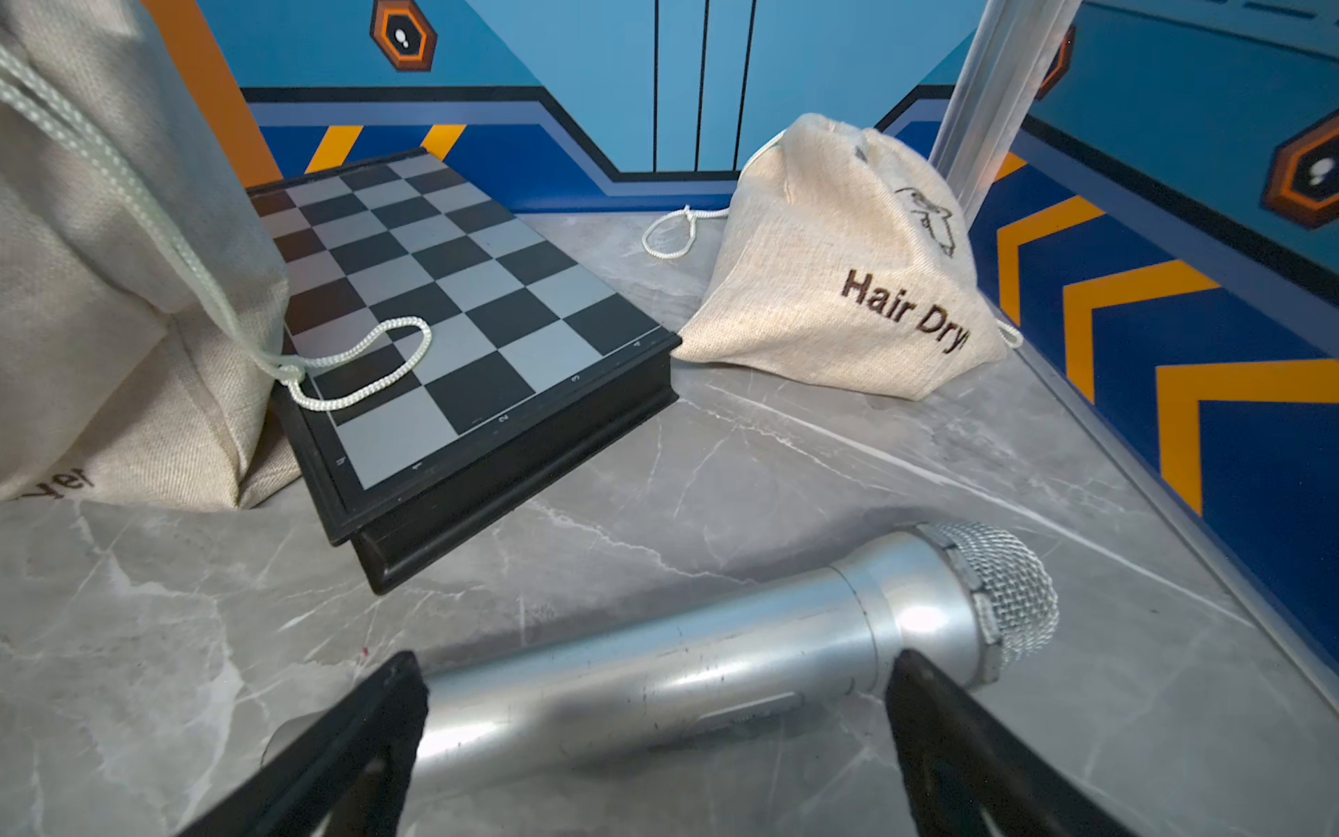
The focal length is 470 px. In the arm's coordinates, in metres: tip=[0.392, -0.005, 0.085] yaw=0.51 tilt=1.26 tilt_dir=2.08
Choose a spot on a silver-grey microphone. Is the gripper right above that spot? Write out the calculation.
Silver-grey microphone: pixel (946, 591)
Spot straight below the gripper: (654, 742)
Gap right in the picture ≈ 0.086 m
Gap up in the picture ≈ 0.033 m
Picture right, in the arm's axes = (cos(yaw), sin(yaw)) = (cos(0.51), sin(0.51)) = (0.873, 0.488)
Picture up, in the arm's axes = (-sin(yaw), cos(yaw)) = (-0.488, 0.873)
Move = gap right × picture right + gap up × picture up = 0.086 × (0.873, 0.488) + 0.033 × (-0.488, 0.873) = (0.059, 0.071) m
New position = tip + move = (0.392, -0.005) + (0.059, 0.071) = (0.451, 0.066) m
Distance to move = √(0.059² + 0.071²) = 0.092 m
Lined up (within 0.02 m)? 0.092 ≥ 0.02, so no
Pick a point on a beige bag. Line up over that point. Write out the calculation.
Beige bag: pixel (137, 396)
Spot straight below the gripper: (654, 742)
Gap right in the picture ≈ -0.192 m
Gap up in the picture ≈ 0.091 m
Picture right, in the arm's axes = (cos(yaw), sin(yaw)) = (cos(0.51), sin(0.51)) = (0.873, 0.488)
Picture up, in the arm's axes = (-sin(yaw), cos(yaw)) = (-0.488, 0.873)
Move = gap right × picture right + gap up × picture up = -0.192 × (0.873, 0.488) + 0.091 × (-0.488, 0.873) = (-0.212, -0.014) m
New position = tip + move = (0.392, -0.005) + (-0.212, -0.014) = (0.180, -0.019) m
Distance to move = √((-0.212)² + (-0.014)²) = 0.212 m
Lined up already (within 0.02 m)? 0.212 ≥ 0.02, so no
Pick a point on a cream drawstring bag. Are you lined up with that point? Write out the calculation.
Cream drawstring bag: pixel (844, 300)
Spot straight below the gripper: (654, 742)
Gap right in the picture ≈ 0.084 m
Gap up in the picture ≈ 0.155 m
Picture right, in the arm's axes = (cos(yaw), sin(yaw)) = (cos(0.51), sin(0.51)) = (0.873, 0.488)
Picture up, in the arm's axes = (-sin(yaw), cos(yaw)) = (-0.488, 0.873)
Move = gap right × picture right + gap up × picture up = 0.084 × (0.873, 0.488) + 0.155 × (-0.488, 0.873) = (-0.002, 0.176) m
New position = tip + move = (0.392, -0.005) + (-0.002, 0.176) = (0.390, 0.171) m
Distance to move = √((-0.002)² + 0.176²) = 0.176 m
Lined up (within 0.02 m)? 0.176 ≥ 0.02, so no
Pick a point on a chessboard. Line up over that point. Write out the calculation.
Chessboard: pixel (541, 373)
Spot straight below the gripper: (654, 742)
Gap right in the picture ≈ -0.052 m
Gap up in the picture ≈ 0.128 m
Picture right, in the arm's axes = (cos(yaw), sin(yaw)) = (cos(0.51), sin(0.51)) = (0.873, 0.488)
Picture up, in the arm's axes = (-sin(yaw), cos(yaw)) = (-0.488, 0.873)
Move = gap right × picture right + gap up × picture up = -0.052 × (0.873, 0.488) + 0.128 × (-0.488, 0.873) = (-0.108, 0.086) m
New position = tip + move = (0.392, -0.005) + (-0.108, 0.086) = (0.284, 0.081) m
Distance to move = √((-0.108)² + 0.086²) = 0.138 m
Lined up already (within 0.02 m)? 0.138 ≥ 0.02, so no
